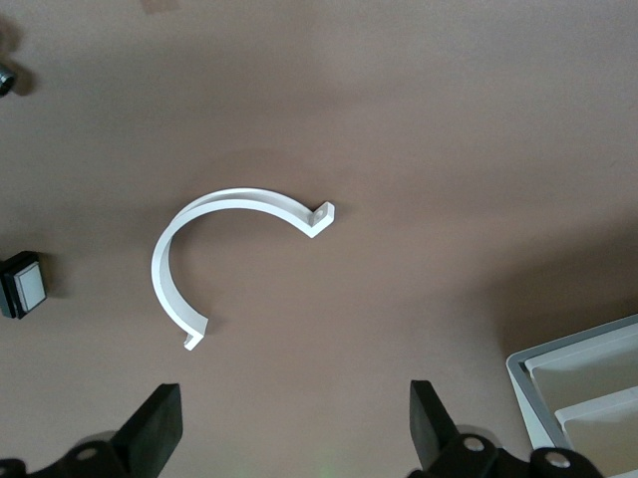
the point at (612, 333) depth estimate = 39.8 cm
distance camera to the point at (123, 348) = 39.3 cm
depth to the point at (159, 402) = 13.2 cm
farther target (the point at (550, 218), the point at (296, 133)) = the point at (550, 218)
